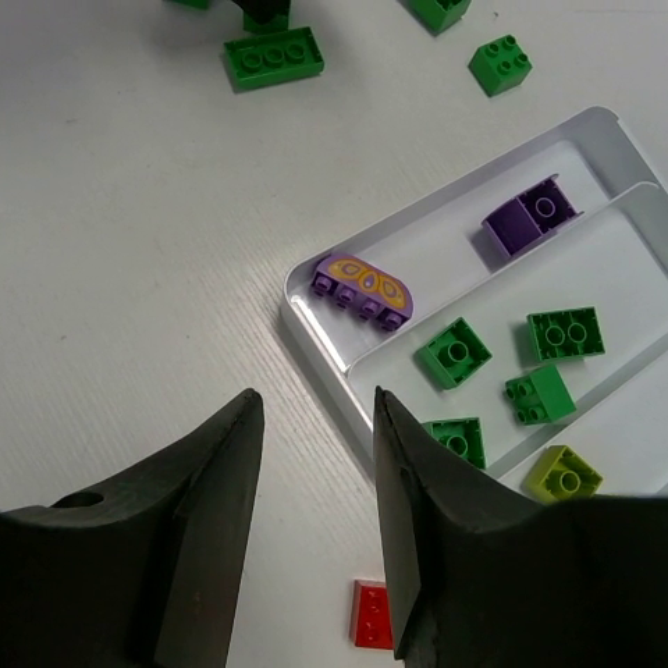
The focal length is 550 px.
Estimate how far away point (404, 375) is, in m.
0.349
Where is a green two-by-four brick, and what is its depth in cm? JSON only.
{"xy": [273, 59], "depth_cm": 37.7}
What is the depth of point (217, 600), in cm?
9.8
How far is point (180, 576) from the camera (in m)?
0.075
